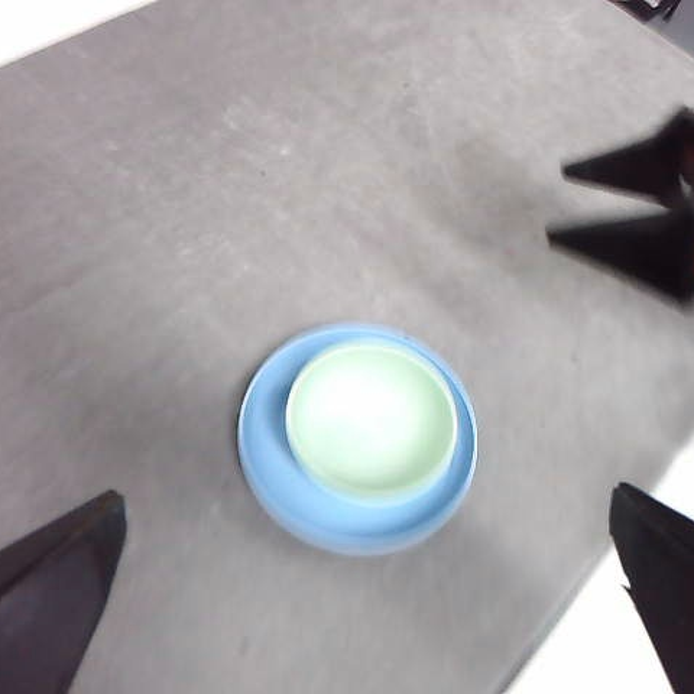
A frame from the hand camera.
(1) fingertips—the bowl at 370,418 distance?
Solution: 43.8 cm
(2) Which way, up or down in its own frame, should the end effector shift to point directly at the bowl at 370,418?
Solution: down
